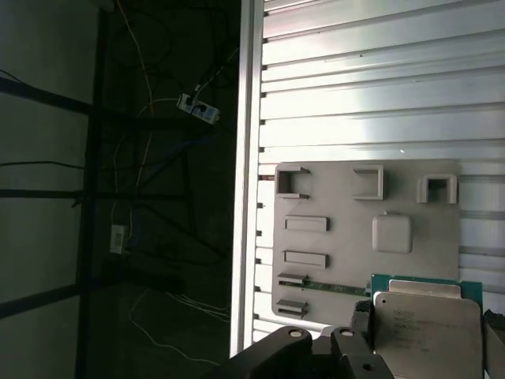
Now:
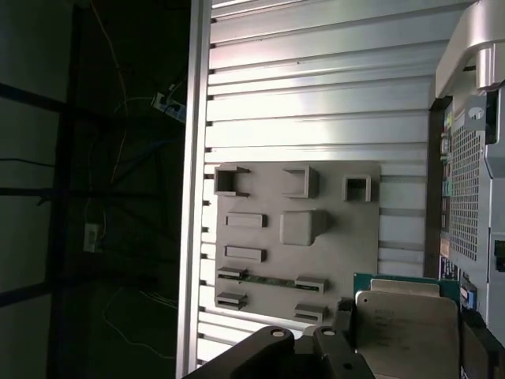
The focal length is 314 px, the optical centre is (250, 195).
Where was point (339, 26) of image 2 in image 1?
[407, 14]
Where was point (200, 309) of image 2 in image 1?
[254, 316]
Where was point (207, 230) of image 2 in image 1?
[260, 233]
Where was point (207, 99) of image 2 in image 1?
[261, 96]
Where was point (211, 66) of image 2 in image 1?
[264, 62]
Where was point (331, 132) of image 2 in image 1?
[403, 129]
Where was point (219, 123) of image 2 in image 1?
[272, 121]
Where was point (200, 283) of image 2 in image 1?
[255, 289]
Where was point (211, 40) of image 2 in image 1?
[264, 35]
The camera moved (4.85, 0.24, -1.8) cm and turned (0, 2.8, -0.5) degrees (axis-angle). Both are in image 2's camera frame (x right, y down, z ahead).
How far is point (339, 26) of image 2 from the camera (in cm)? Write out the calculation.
Same point in image 1: (407, 14)
Lens distortion: small
With the camera's turn undone = (407, 14) rotated by (0, -2.8, 0.5) degrees = (390, 19)
Disparity in x = 390 − 339 = 51 px
Pixels from centre = 390 − 250 = 140 px
Depth = (focal length × move right − pixels from centre × move ahead) / disparity = (314 × 4.85 − 140 × (-1.8)) / 51 = (1522.9 − (-252)) / 51 = 1774.9 / 51 = 34.8 cm
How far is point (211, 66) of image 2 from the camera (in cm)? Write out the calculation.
Same point in image 1: (264, 62)
Lens distortion: small
With the camera's turn undone = (264, 62) rotated by (0, -2.8, 0.5) degrees = (250, 62)
Disparity in x = 250 − 211 = 39 px
Pixels from centre = 250 − 250 = 0 px
Depth = (focal length × move right − pixels from centre × move ahead) / disparity = (314 × 4.85 − 0 × (-1.8)) / 39 = (1522.9 − 0) / 39 = 1522.9 / 39 = 39.0 cm
